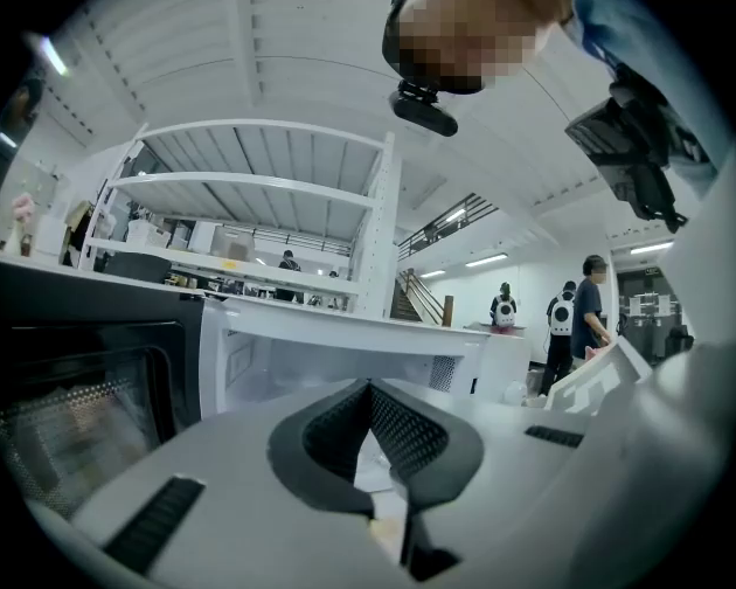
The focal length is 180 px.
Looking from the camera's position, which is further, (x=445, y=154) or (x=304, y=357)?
(x=445, y=154)

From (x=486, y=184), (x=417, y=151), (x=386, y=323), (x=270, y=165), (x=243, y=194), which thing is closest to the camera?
(x=386, y=323)

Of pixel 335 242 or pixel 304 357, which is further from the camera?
pixel 335 242

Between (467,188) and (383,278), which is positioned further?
(467,188)

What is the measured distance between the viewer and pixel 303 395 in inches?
3.27

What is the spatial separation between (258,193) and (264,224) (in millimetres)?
450

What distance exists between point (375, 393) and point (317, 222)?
115.3 cm

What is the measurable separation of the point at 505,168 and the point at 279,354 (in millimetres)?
2776

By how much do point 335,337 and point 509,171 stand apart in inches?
107.98

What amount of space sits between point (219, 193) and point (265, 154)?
0.441 metres

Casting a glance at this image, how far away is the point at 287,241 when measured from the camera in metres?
5.232

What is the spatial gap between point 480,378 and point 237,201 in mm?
1317

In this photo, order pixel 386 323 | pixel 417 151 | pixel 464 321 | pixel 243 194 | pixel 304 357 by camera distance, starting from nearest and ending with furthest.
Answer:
pixel 386 323 < pixel 304 357 < pixel 243 194 < pixel 417 151 < pixel 464 321

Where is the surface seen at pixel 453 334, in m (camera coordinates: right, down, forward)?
(0.103, 0.049, 0.197)

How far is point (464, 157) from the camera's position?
5.296ft

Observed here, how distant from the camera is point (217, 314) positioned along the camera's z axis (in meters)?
0.130

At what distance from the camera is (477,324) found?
11.860 ft

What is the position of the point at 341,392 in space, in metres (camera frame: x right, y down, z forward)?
(-0.014, 0.053, 0.088)

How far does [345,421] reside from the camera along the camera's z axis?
0.080 meters

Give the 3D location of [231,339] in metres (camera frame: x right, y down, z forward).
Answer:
(-0.144, 0.048, 0.157)

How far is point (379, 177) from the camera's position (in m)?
0.804

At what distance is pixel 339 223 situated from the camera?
1.052 metres

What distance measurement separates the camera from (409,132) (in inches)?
56.06
